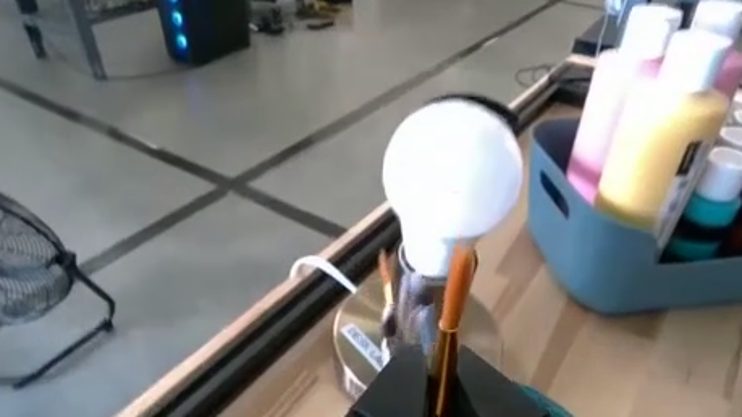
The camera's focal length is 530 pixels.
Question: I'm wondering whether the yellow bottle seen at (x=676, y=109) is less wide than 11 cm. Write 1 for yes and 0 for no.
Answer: 1

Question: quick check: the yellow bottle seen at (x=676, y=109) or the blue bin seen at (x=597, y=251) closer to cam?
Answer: That would be the yellow bottle.

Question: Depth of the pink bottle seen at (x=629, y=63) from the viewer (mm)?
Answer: That's 287 mm.

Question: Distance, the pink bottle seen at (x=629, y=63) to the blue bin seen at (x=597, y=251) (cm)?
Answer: approx 11 cm

